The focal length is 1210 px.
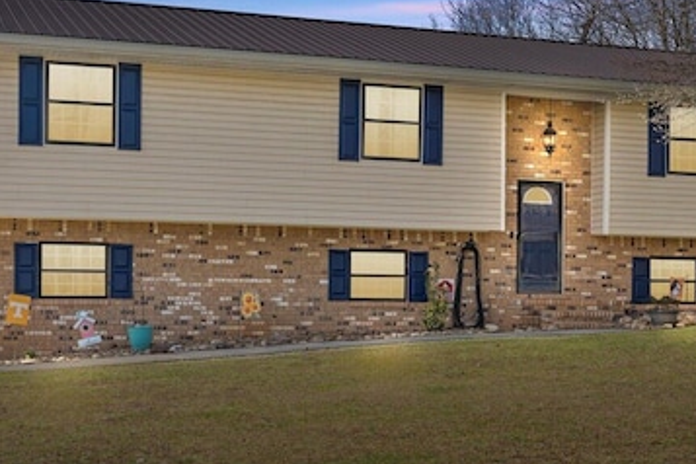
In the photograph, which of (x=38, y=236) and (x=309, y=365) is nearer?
(x=309, y=365)

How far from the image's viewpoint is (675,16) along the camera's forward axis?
20.7 meters

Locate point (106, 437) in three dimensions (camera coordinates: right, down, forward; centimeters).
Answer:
(-218, 186, 1103)

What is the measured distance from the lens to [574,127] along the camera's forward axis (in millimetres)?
22094

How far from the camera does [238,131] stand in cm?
1986

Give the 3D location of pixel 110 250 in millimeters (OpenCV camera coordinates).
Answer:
(-3837, 299, 19676)

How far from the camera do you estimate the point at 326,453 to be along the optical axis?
10.0 metres

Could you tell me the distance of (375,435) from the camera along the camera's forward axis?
34.9 feet

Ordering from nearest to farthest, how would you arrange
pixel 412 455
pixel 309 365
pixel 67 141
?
pixel 412 455 → pixel 309 365 → pixel 67 141

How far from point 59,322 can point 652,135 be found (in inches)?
433

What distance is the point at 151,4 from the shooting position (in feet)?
75.5

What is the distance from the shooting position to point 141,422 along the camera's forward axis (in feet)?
38.7

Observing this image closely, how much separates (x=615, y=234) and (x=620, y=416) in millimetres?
11229

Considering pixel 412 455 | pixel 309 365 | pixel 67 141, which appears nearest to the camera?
pixel 412 455

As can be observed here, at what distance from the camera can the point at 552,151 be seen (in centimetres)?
2190

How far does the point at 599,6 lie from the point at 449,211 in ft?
34.3

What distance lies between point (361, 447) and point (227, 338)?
1011cm

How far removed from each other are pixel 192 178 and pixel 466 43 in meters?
7.04

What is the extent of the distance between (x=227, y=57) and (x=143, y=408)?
8.11 metres

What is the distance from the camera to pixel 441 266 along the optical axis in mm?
21372

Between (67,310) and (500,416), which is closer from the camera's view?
(500,416)

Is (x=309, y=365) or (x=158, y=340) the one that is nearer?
(x=309, y=365)

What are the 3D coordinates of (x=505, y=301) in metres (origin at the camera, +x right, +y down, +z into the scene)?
(2.85, 1.25, 21.65)
